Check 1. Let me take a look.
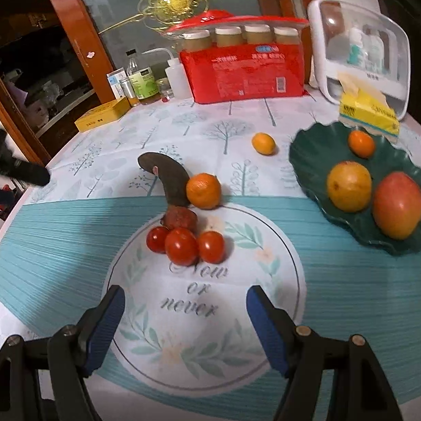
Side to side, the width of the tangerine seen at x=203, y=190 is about 3.8 cm.
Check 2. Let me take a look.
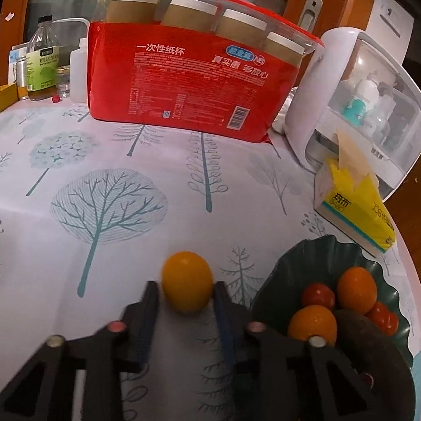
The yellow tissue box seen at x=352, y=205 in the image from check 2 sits 19.2 cm from the camera.
